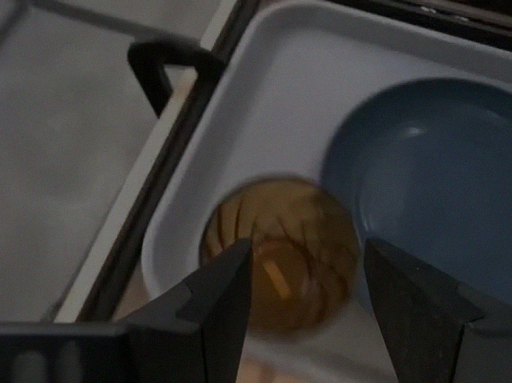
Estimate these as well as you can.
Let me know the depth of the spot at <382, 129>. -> 311 mm.
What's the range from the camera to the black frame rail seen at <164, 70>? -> 360 mm.
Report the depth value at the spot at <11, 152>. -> 1329 mm.
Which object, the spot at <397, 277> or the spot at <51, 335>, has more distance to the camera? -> The spot at <397, 277>.
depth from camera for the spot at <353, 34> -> 362 mm.
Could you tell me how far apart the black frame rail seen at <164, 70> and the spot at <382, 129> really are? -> 225 mm.
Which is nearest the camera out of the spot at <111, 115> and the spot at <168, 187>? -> The spot at <168, 187>.
